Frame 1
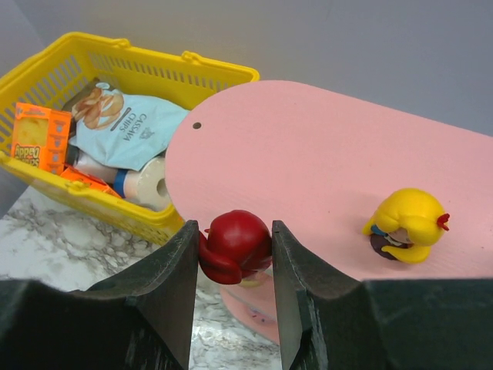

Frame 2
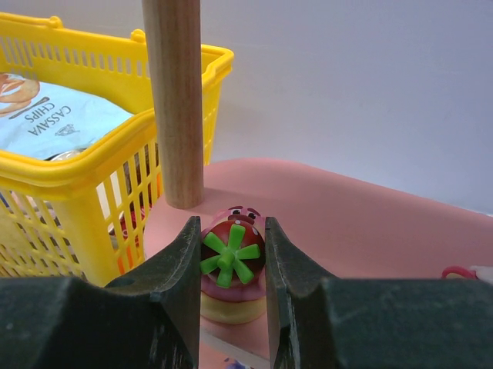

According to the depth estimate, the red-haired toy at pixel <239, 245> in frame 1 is 13.6 cm from the camera.
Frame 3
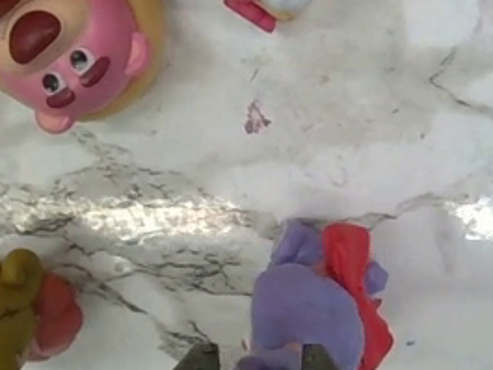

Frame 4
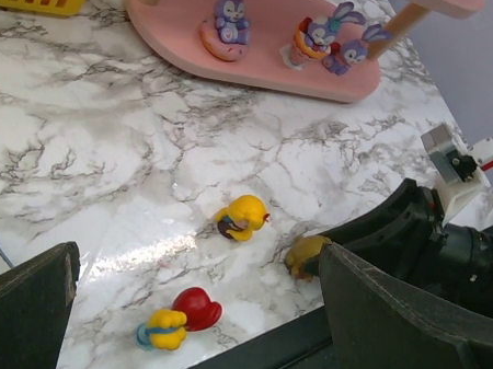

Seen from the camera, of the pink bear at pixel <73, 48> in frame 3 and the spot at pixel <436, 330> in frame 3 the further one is the spot at pixel <436, 330> in frame 3.
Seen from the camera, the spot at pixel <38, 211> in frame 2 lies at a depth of 22.8 cm.
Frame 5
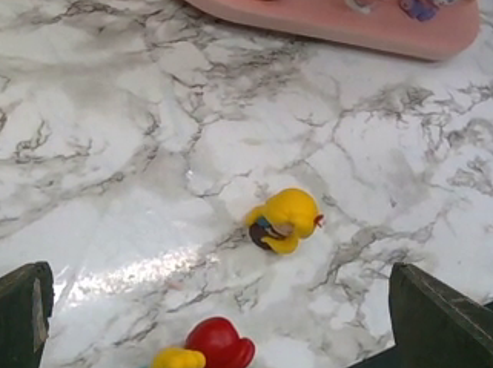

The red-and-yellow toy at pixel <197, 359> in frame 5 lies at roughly 32.1 cm from the camera.
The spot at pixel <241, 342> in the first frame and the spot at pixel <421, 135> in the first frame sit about 42.3 cm from each other.
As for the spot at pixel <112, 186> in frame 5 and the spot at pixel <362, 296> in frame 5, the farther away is the spot at pixel <362, 296> in frame 5.
